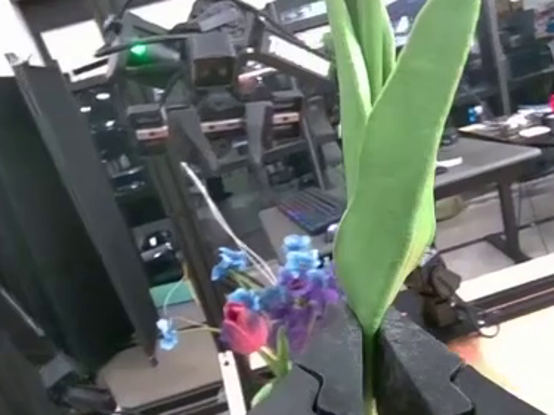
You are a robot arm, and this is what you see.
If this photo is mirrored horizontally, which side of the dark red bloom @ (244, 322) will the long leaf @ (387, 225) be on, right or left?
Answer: Left
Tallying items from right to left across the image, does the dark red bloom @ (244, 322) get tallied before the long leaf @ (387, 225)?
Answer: No
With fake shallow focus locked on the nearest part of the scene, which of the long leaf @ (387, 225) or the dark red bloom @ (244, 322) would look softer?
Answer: The dark red bloom
